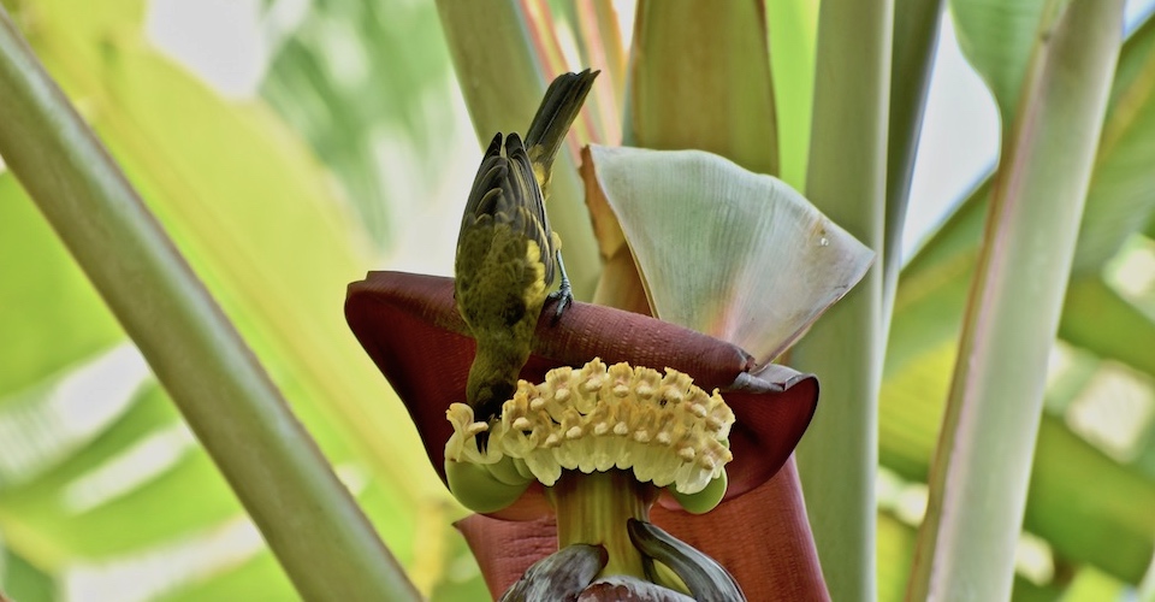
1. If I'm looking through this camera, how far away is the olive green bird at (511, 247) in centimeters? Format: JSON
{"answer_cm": 63.0}
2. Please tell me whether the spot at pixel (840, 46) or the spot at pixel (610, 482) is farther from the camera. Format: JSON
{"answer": "spot at pixel (840, 46)"}
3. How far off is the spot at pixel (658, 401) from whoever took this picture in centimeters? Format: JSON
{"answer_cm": 55.3}
